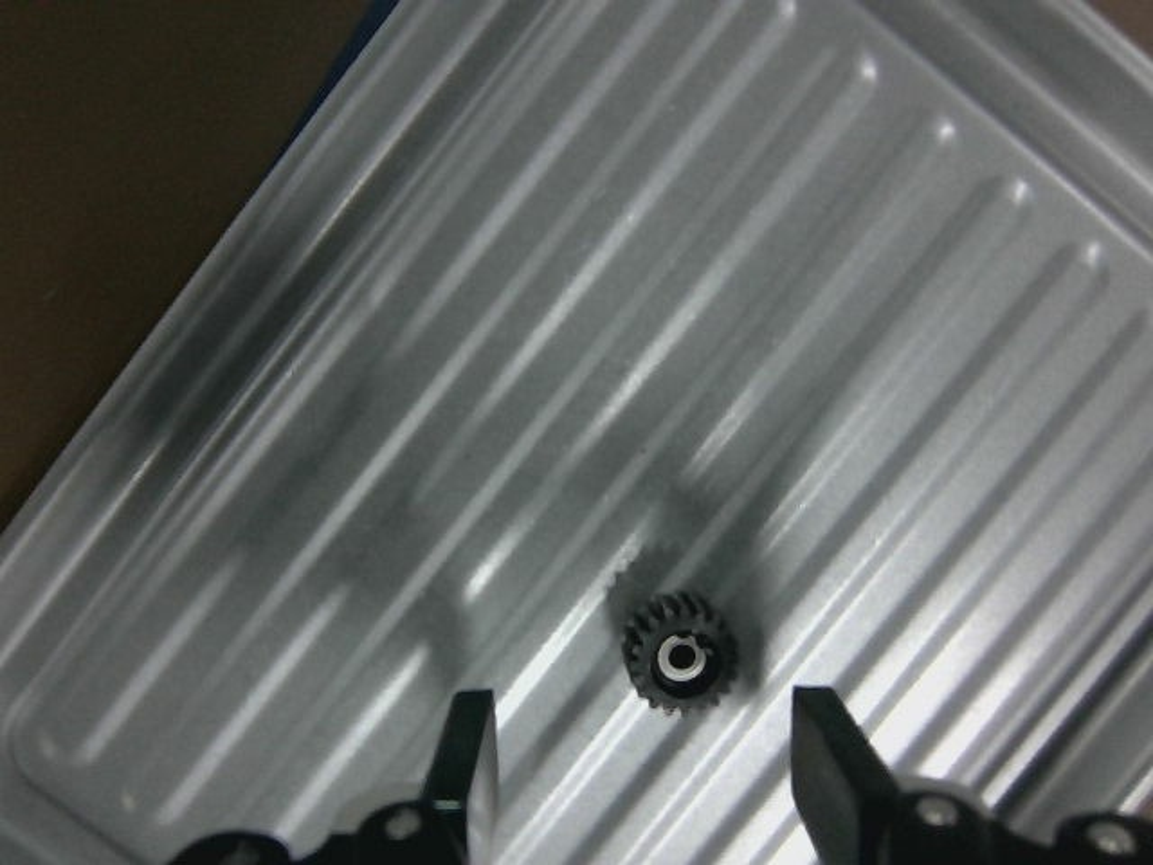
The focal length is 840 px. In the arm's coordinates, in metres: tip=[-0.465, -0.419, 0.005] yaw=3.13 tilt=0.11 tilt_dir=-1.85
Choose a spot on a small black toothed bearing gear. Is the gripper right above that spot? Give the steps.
Small black toothed bearing gear: pixel (678, 647)
Going straight down, the gripper lands at: (637, 719)
Gap right in the image ~ 0.008 m
Gap up in the image ~ 0.017 m
Image right, in the arm's axes = (cos(yaw), sin(yaw)) = (cos(3.13), sin(3.13)) = (-1.000, 0.012)
Image up, in the arm's axes = (-sin(yaw), cos(yaw)) = (-0.012, -1.000)
Move = gap right * image right + gap up * image up = 0.008 * (-1.000, 0.012) + 0.017 * (-0.012, -1.000) = (-0.008, -0.017) m
New position = tip + move = (-0.465, -0.419) + (-0.008, -0.017) = (-0.473, -0.436) m
Distance to move = sqrt((-0.008)**2 + (-0.017)**2) = 0.019 m
Lined up (within 0.02 m)? 0.019 < 0.02, so yes
